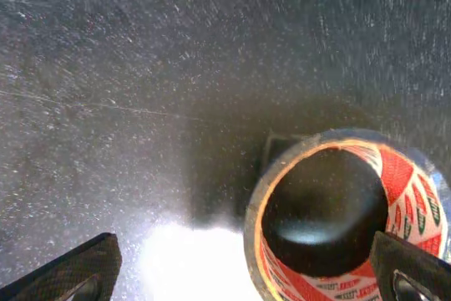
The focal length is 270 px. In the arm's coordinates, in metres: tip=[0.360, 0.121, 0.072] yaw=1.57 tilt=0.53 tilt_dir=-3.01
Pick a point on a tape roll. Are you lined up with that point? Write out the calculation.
Tape roll: at (423, 221)
Going straight down, the gripper lands at: (249, 227)
Error right in the picture: about 0.078 m
Error up in the picture: about 0.002 m
Picture right, in the arm's axes = (cos(yaw), sin(yaw)) = (cos(1.57), sin(1.57)) = (0.001, 1.000)
Picture up, in the arm's axes = (-sin(yaw), cos(yaw)) = (-1.000, 0.001)
Move = error right * picture right + error up * picture up = 0.078 * (0.001, 1.000) + 0.002 * (-1.000, 0.001) = (-0.002, 0.078) m
Goal = tip + move = (0.360, 0.121) + (-0.002, 0.078) = (0.358, 0.199) m
Distance to move = sqrt((-0.002)^2 + 0.078^2) = 0.078 m
Lined up (within 0.02 m)? 0.078 >= 0.02, so no
